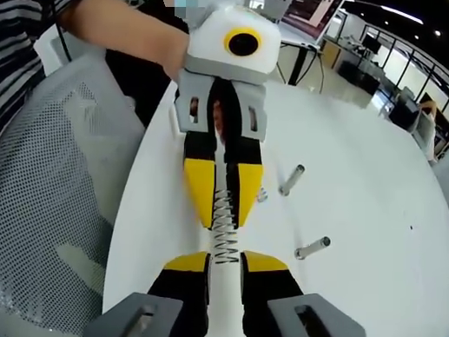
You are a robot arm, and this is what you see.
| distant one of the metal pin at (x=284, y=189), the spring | The metal pin. |
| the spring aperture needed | 1.5 cm. |
